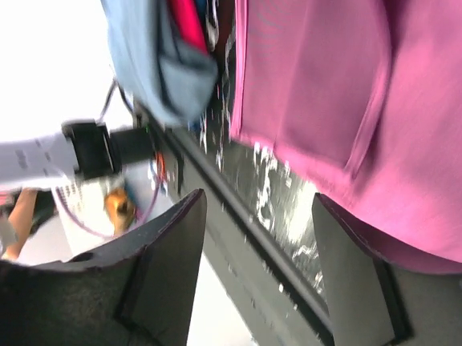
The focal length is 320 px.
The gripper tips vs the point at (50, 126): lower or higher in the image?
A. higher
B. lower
B
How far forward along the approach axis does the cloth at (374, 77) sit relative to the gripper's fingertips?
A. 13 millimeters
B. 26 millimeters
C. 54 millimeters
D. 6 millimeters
C
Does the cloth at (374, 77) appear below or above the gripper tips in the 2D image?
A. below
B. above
B
